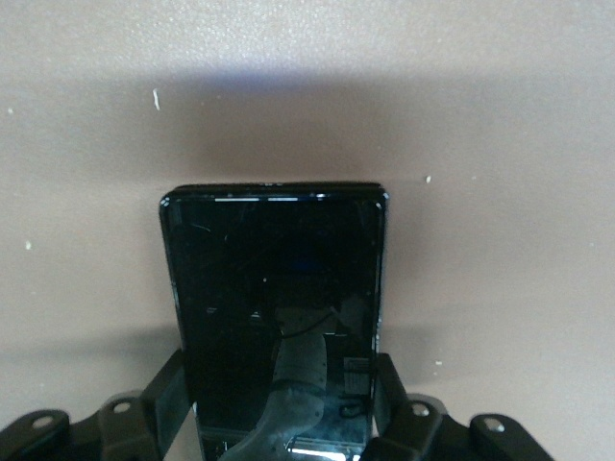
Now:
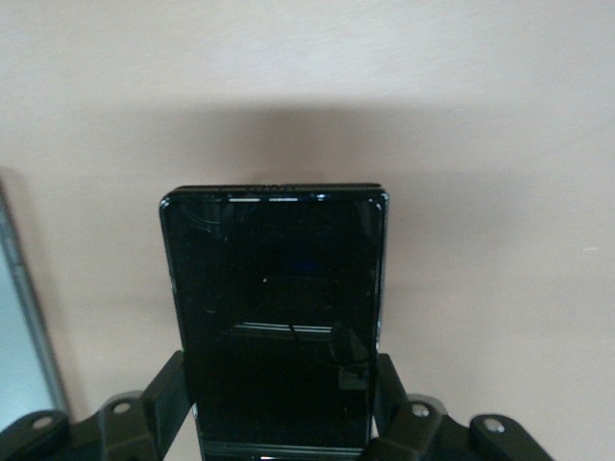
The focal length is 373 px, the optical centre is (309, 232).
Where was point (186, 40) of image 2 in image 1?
out of view
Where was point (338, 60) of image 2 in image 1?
out of view
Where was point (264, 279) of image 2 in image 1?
moved
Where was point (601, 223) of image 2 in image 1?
out of view
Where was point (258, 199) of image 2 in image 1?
moved
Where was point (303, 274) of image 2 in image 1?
moved
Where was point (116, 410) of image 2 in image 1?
on the gripper
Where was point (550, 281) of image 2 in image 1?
out of view
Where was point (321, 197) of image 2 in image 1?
moved
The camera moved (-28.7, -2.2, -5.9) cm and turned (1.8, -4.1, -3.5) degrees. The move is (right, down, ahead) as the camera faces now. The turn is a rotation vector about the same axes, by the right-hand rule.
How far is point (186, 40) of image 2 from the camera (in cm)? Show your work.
Match in image 1: out of view, so can't triangulate
Depth by eye ≈ 16.2 cm
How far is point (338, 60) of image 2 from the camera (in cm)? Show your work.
Match in image 1: out of view, so can't triangulate
Depth by eye ≈ 16.3 cm
